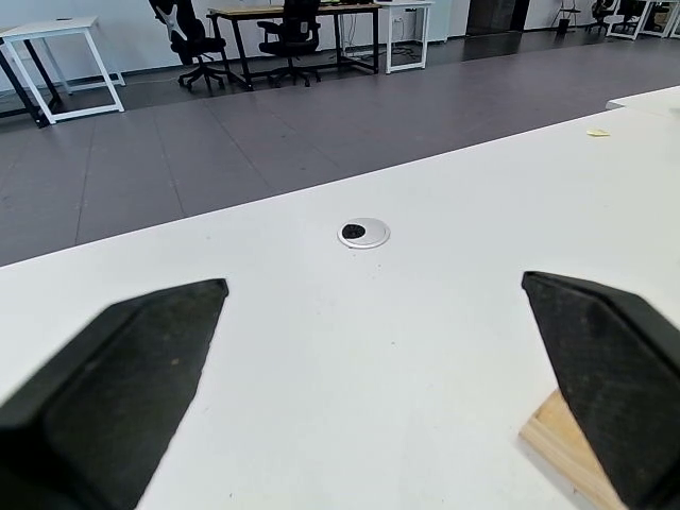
**Find which of point (184, 221) and point (474, 383) lies farther from the camera.
a. point (184, 221)
b. point (474, 383)**
a.

**Measure point (440, 175) to point (474, 383), straight line.
a. 20.2 centimetres
b. 34.2 centimetres**
b.

**How far back from the lens is point (240, 270)?
a. 16.4 centimetres
b. 33.3 centimetres**
b.

**Give me the depth of point (270, 286).
a. 31.5 centimetres
b. 44.2 centimetres
c. 86.9 centimetres
d. 62.0 centimetres**
a.

**Is point (580, 311) further back in the scene than point (440, 175)?
a. Yes
b. No**
b.

**Estimate the distance that separates point (270, 286) and point (580, 311).
a. 127.2 centimetres
b. 76.7 centimetres
c. 27.9 centimetres
d. 46.3 centimetres**
c.

